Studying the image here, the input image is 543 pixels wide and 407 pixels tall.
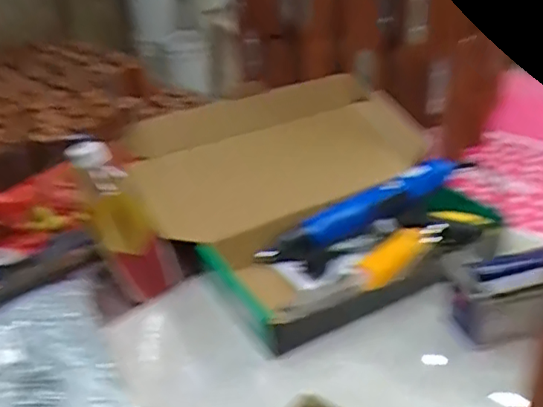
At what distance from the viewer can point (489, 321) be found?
53.4cm

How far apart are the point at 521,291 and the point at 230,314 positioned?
278 mm

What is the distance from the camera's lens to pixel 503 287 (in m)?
0.522

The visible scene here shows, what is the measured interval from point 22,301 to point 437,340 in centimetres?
41.5

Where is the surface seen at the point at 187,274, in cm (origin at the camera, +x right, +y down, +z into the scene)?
(-9.6, 8.1, 66.5)

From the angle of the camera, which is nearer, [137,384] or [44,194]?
[137,384]

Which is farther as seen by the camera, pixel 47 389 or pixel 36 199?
pixel 36 199

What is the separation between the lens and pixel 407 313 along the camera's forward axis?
0.599 m

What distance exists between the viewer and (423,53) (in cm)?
76.4

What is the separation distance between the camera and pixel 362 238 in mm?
696

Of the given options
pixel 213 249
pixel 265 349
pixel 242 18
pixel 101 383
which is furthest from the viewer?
pixel 242 18

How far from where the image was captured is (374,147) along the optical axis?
0.817 metres

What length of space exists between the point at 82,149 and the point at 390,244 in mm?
336

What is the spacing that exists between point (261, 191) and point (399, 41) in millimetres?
272

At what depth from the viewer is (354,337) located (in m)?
0.573

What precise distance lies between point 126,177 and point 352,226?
268 mm

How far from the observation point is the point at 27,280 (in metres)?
0.620

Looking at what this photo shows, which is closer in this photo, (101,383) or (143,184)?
(101,383)

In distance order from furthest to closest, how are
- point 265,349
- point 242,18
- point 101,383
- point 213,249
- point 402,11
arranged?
point 242,18, point 402,11, point 213,249, point 265,349, point 101,383

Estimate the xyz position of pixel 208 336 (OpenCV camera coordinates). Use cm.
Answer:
(-6.3, 13.3, 58.0)

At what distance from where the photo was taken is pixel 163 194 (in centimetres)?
70.2

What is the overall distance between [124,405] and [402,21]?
22.45 inches

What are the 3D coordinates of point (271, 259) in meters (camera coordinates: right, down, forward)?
(0.000, 0.066, 0.686)
